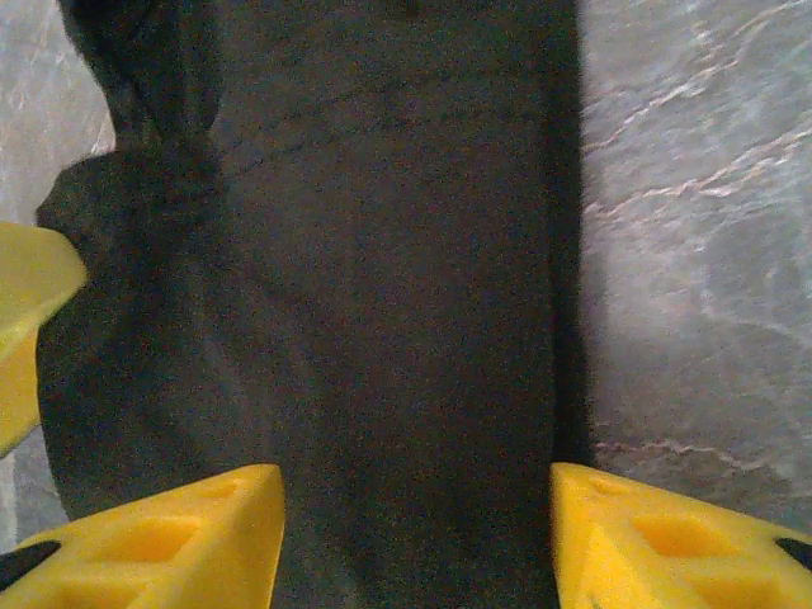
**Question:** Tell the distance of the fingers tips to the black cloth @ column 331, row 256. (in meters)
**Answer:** ~0.064 metres.

